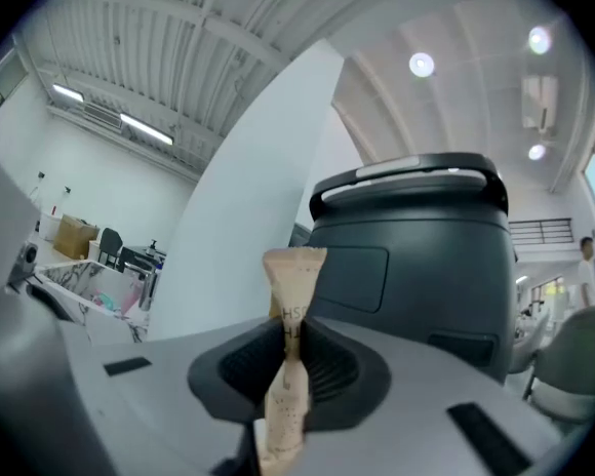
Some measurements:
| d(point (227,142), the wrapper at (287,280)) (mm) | 351 |
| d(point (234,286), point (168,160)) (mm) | 4084 |
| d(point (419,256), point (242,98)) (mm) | 2473 |
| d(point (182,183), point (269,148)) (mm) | 3824 |
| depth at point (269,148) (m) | 0.368 |
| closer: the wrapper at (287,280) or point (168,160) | wrapper at (287,280) |
